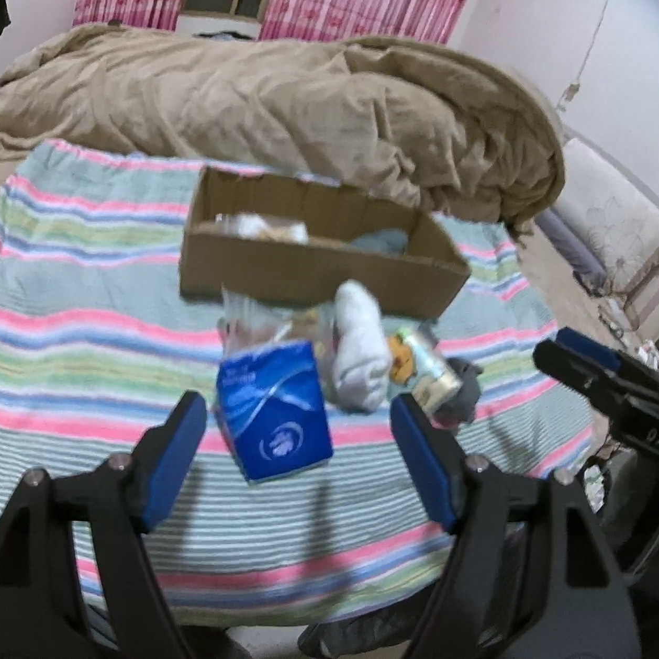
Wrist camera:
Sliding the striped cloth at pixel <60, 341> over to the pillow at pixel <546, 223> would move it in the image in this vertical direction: up.
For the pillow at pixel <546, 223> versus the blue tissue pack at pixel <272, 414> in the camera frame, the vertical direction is up.
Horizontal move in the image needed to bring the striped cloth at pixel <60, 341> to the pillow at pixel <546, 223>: right.
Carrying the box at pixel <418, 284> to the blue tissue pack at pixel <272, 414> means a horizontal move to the left in the frame.
